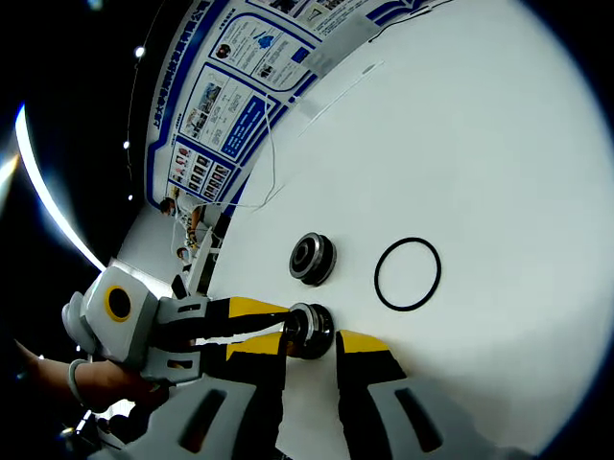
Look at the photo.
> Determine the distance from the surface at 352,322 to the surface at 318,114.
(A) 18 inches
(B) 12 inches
(A) 18 inches
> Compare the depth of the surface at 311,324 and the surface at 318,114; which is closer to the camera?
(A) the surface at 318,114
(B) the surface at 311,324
(B) the surface at 311,324
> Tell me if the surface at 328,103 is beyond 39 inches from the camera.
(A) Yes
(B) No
(B) No
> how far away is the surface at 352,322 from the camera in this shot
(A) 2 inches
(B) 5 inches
(B) 5 inches
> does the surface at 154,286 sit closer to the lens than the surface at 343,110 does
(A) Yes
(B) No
(B) No
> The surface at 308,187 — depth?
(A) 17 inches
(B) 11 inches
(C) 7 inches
(B) 11 inches
